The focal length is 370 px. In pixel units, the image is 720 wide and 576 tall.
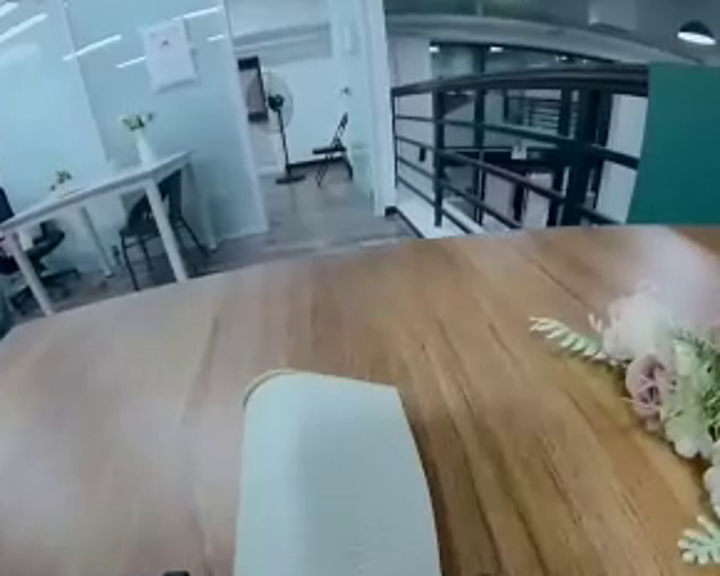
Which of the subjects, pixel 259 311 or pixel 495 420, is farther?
pixel 259 311

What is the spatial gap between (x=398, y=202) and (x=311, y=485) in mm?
3138

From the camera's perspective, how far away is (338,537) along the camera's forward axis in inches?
3.45

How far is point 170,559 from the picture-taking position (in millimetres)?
100

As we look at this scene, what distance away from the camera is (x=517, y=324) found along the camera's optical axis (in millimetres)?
219

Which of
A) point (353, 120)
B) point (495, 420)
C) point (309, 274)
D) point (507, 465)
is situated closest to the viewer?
point (507, 465)

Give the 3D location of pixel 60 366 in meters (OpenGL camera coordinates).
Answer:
(-0.228, -0.047, -0.234)

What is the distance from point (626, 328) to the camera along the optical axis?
161mm

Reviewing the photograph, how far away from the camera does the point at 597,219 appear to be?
41.19 inches

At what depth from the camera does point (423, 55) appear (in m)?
4.92

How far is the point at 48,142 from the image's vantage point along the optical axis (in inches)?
96.13

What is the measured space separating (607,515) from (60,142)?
140.79 inches

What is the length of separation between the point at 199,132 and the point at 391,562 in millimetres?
3115

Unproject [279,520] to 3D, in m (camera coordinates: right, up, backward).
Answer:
(-0.023, -0.065, -0.091)

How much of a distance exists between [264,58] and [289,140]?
42.43 inches

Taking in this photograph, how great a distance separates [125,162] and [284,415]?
3231mm

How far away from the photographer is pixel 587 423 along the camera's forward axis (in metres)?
0.15

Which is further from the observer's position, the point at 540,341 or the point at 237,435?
the point at 540,341

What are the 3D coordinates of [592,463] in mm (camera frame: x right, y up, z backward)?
(94, -64, -126)

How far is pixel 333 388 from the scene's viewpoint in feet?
0.48

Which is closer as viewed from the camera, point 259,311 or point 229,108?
point 259,311

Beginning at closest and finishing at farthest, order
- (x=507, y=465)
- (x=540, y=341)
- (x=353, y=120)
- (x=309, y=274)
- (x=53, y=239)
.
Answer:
(x=507, y=465)
(x=540, y=341)
(x=309, y=274)
(x=53, y=239)
(x=353, y=120)

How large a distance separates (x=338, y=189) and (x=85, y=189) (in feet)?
9.09
